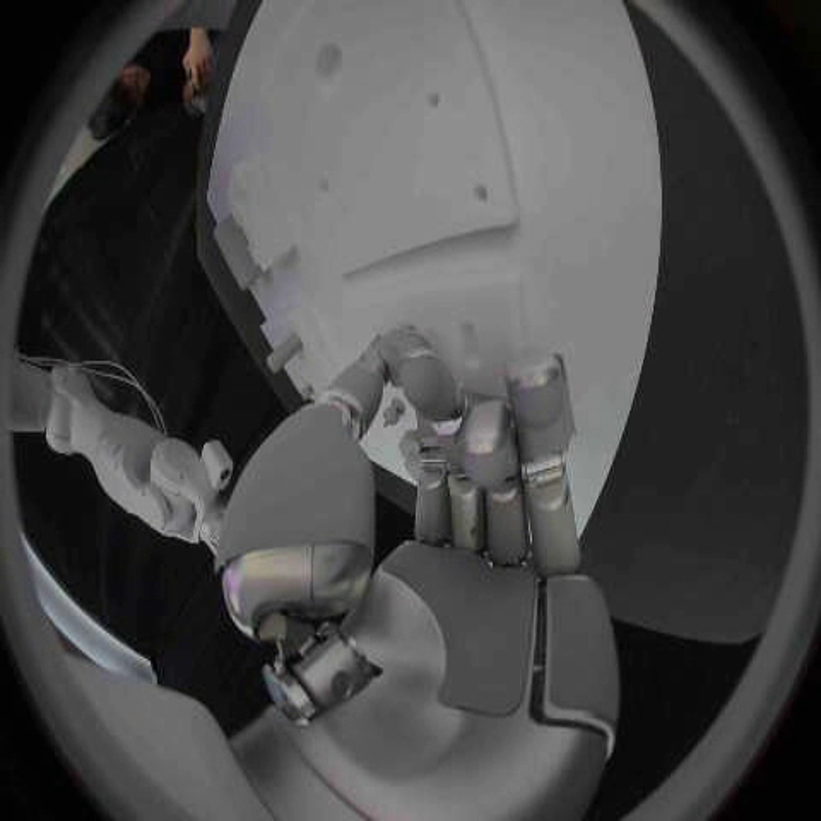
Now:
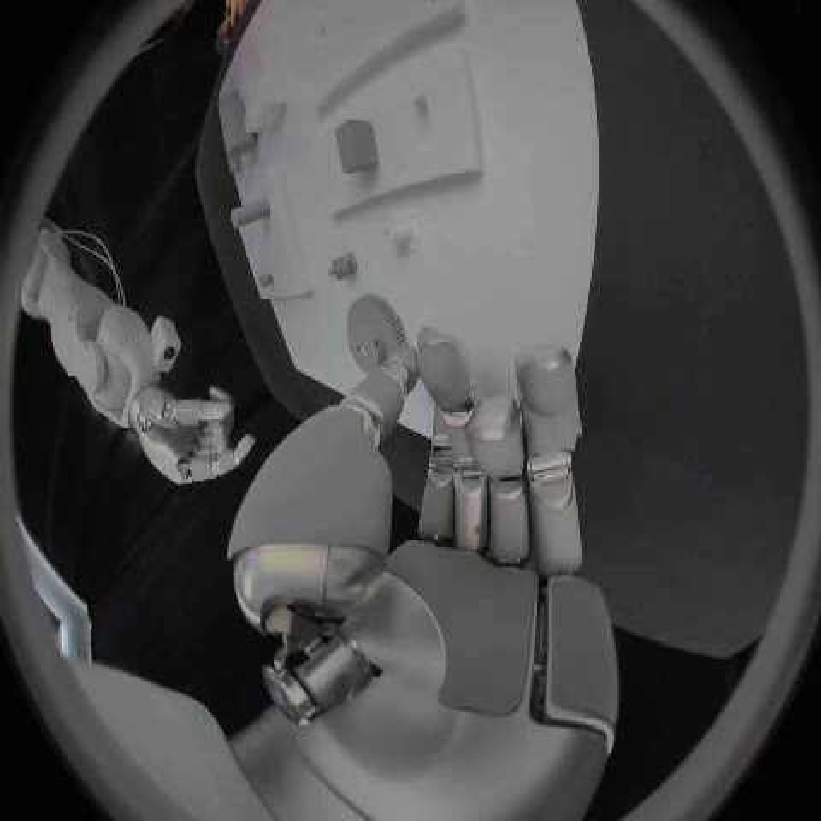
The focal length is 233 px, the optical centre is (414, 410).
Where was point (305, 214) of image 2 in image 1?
[343, 355]
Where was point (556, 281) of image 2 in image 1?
[586, 460]
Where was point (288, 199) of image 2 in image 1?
[320, 338]
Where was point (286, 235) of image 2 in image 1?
[324, 367]
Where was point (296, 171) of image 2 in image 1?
[325, 317]
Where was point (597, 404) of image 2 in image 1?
[613, 516]
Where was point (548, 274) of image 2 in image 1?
[580, 456]
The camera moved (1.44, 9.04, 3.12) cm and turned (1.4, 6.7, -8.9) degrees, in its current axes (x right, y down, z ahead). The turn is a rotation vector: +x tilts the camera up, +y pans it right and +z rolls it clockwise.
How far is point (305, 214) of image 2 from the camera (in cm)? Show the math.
Same point in image 1: (343, 355)
Lens distortion: too large to triangulate
Estimated depth ~ 16.1 cm
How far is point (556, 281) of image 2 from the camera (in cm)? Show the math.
Same point in image 1: (586, 460)
Lens distortion: too large to triangulate
Estimated depth ~ 9.3 cm
